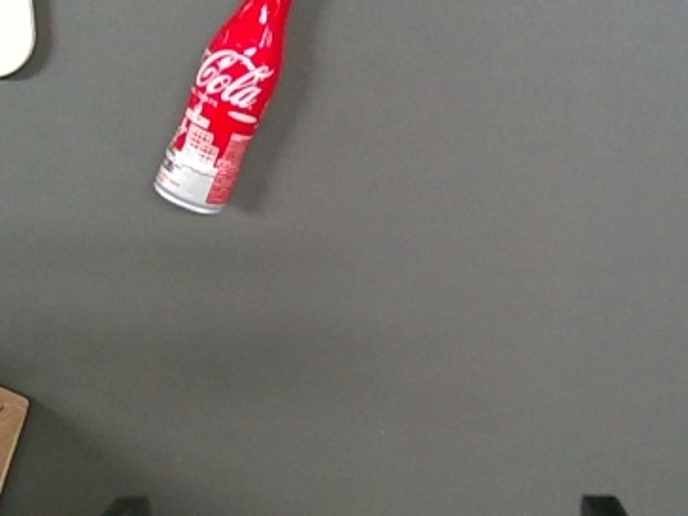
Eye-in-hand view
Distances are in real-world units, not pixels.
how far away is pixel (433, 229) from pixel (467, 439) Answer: My estimate is 19 centimetres.
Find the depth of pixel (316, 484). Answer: Estimated at 64 centimetres.
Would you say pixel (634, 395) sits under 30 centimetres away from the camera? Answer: no
